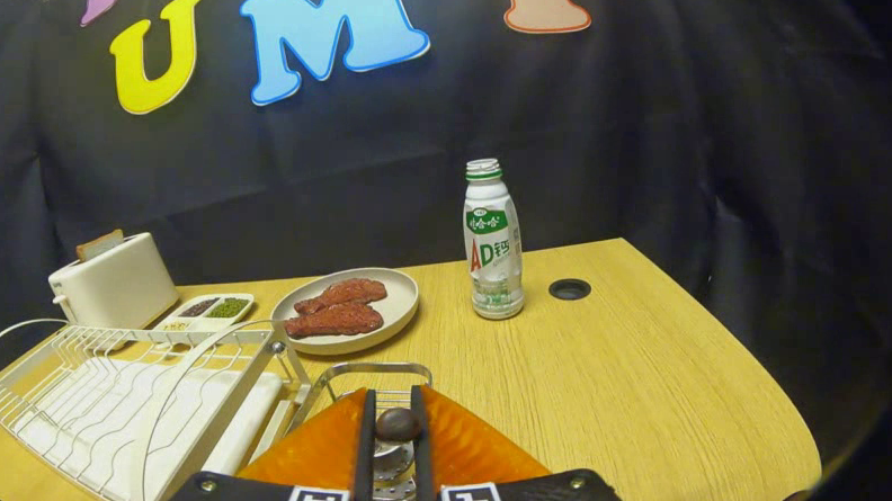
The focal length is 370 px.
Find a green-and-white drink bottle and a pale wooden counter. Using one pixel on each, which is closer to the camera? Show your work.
Green-and-white drink bottle: pixel (493, 242), depth ~ 36.4 cm
Pale wooden counter: pixel (652, 411), depth ~ 20.4 cm
Depths: 20.4 < 36.4
Closer to the camera: pale wooden counter
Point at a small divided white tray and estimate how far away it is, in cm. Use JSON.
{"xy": [208, 310], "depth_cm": 53.8}
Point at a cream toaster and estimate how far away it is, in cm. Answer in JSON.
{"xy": [115, 280], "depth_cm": 48.1}
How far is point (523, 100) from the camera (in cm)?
51.1
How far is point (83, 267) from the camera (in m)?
0.42
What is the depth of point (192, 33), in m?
0.57
